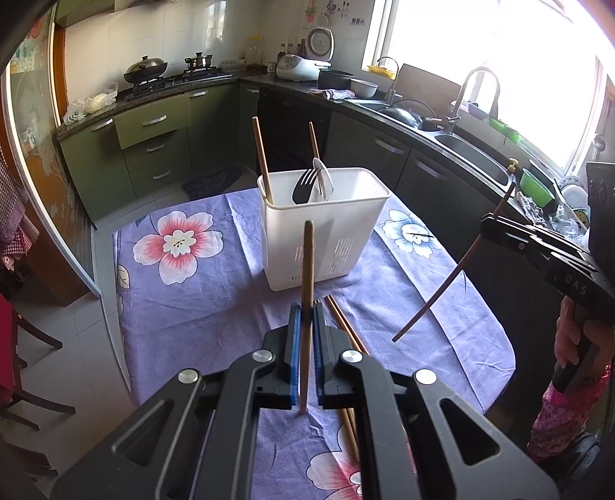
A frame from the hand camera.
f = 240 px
distance camera to the surface at (300, 237): 10.1 inches
the surface at (245, 66) behind the surface at (428, 221) (depth): 29.4 inches
the surface at (125, 377) to the surface at (300, 237) straight line: 43.8 inches
the surface at (469, 240) camera distance: 26.9 inches
the surface at (125, 377) distance from viewpoint: 28.9 inches
estimated depth of the surface at (339, 277): 14.4 inches
the surface at (439, 164) camera depth: 26.0 inches
